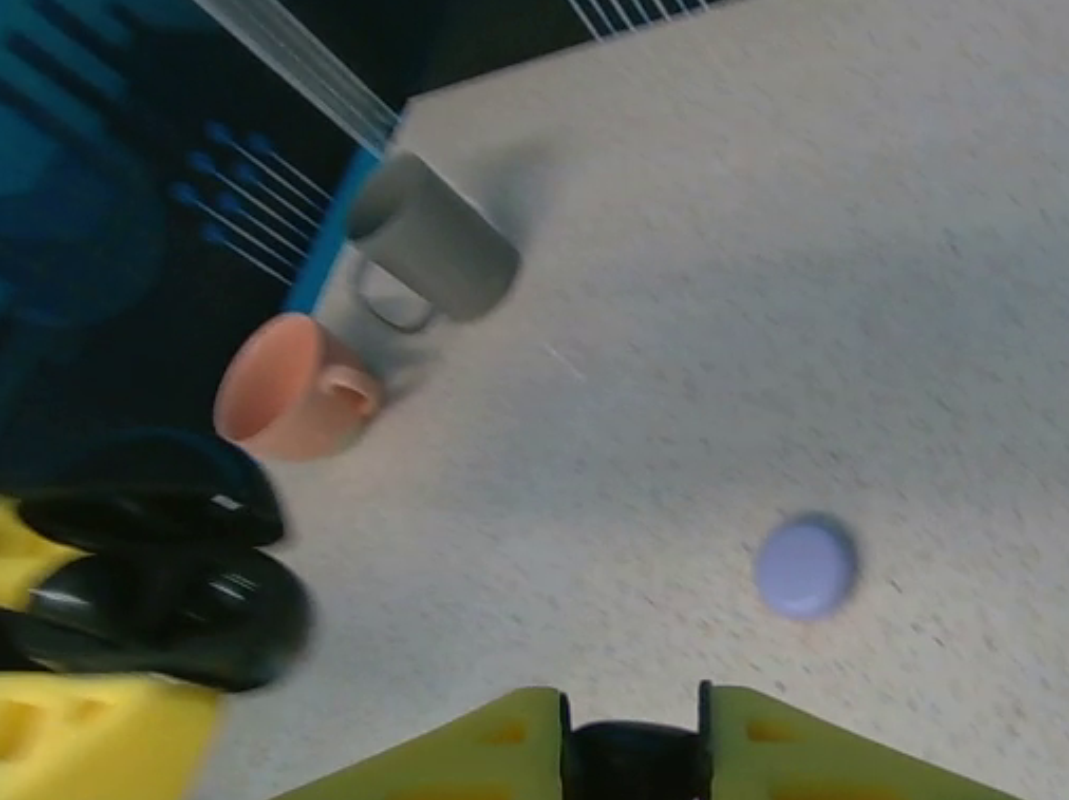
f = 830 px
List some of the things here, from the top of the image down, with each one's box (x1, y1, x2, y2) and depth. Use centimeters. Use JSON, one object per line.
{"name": "gray mug", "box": [346, 150, 520, 331], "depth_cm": 56.8}
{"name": "pink mug", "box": [213, 312, 382, 460], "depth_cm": 70.2}
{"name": "purple round lid", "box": [754, 515, 858, 621], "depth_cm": 39.7}

